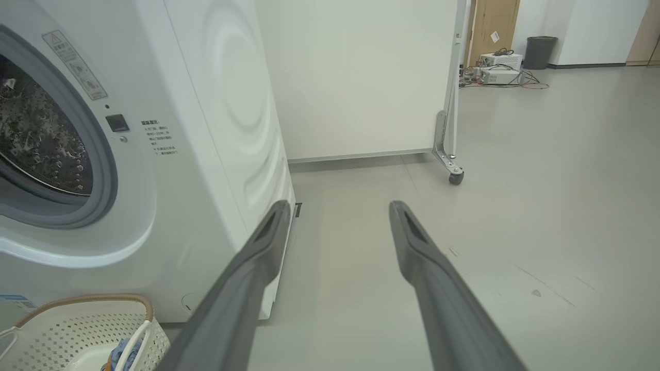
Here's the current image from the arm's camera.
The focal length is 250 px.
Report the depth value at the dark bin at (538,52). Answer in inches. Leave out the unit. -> 112.7
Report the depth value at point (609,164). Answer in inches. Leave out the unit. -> 38.8
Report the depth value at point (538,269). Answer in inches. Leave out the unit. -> 24.4
